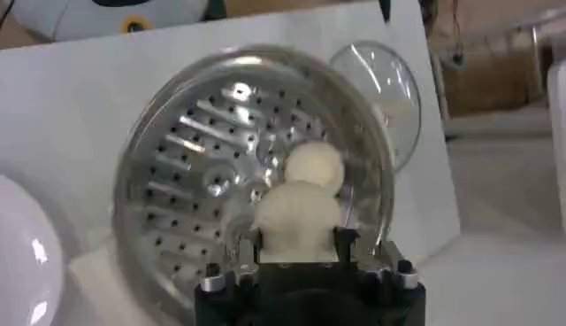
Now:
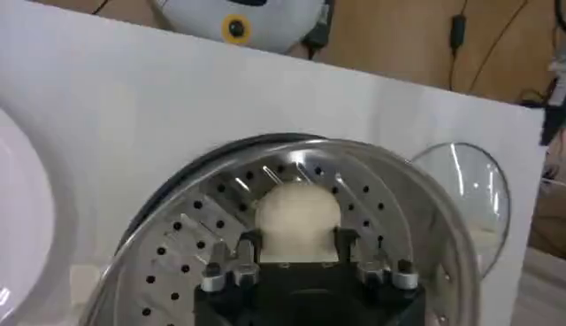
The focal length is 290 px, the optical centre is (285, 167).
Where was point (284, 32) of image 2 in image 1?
[182, 19]
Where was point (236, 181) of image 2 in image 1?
[181, 121]
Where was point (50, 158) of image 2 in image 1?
[23, 183]
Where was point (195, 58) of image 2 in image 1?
[109, 55]
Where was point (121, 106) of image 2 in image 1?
[65, 119]
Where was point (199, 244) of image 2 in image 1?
[175, 179]
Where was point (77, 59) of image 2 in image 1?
[4, 92]
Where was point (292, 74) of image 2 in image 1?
[197, 41]
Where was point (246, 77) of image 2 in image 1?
[160, 57]
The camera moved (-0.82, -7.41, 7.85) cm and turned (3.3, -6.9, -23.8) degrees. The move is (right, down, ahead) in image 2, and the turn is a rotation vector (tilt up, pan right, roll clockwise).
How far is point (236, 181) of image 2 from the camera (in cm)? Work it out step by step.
Same point in image 1: (181, 121)
Lens distortion: small
Without the rotation = (181, 121) rotated by (-3.3, 6.9, 23.8) degrees = (241, 109)
Shift in y = 109 - 181 = -72 px
Pixels from centre = 109 - 167 = -58 px
Depth = (focal length * move down - pixels from centre * move ahead) / shift = (290 * (-7.41) - (-58) * 7.85) / (-72) = (-2148.9 - (-455.3)) / (-72) = -1693.6 / (-72) = 23.5 cm
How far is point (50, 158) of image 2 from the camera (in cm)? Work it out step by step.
Same point in image 1: (23, 183)
Lens distortion: small
Without the rotation = (23, 183) rotated by (-3.3, 6.9, 23.8) degrees = (91, 107)
Shift in y = 107 - 158 = -51 px
Pixels from centre = 107 - 167 = -60 px
Depth = (focal length * move down - pixels from centre * move ahead) / shift = (290 * (-7.41) - (-60) * 7.85) / (-51) = (-2148.9 - (-471)) / (-51) = -1677.9 / (-51) = 32.9 cm
